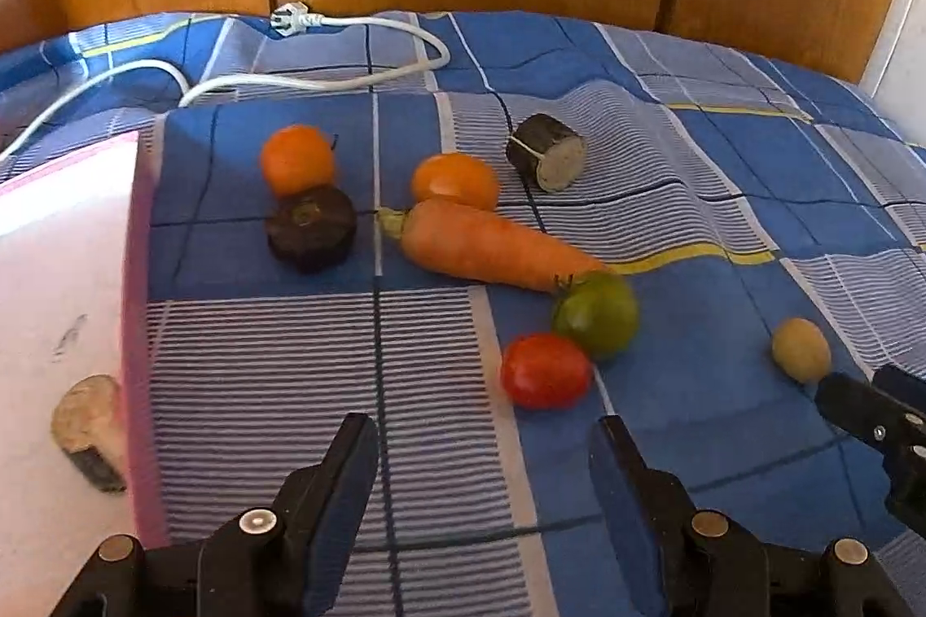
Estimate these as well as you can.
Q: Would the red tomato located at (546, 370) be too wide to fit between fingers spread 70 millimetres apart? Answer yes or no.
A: No
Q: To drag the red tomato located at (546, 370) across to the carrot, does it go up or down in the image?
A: Up
